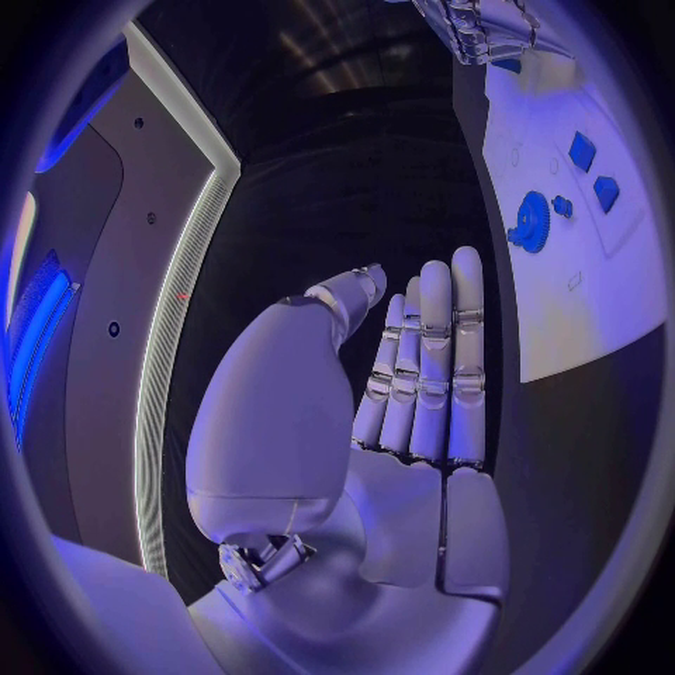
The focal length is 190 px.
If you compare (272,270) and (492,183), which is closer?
(492,183)

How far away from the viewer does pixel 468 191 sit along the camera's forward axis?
677 mm

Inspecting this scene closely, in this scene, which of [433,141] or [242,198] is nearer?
[433,141]

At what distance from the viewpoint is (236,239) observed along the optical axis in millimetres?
1130

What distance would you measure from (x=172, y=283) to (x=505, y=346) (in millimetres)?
1779

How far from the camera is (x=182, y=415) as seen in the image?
102.1 centimetres

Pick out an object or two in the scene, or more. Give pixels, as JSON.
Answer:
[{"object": "board", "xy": [563, 311]}]

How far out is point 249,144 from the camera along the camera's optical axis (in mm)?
1238

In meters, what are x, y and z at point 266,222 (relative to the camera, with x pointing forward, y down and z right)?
(1.052, -0.564, -0.459)

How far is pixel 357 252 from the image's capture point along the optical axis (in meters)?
0.801

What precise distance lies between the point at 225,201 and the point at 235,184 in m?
0.159

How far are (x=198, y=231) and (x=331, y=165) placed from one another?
1104 mm

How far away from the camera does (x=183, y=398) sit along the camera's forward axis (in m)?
1.044

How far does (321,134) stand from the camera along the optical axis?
1.066 metres

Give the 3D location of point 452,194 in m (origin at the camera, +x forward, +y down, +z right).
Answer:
(0.703, -0.527, 0.518)

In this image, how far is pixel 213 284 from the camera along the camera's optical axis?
1124mm

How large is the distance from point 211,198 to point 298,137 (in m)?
0.821

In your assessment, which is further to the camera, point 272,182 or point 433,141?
point 272,182
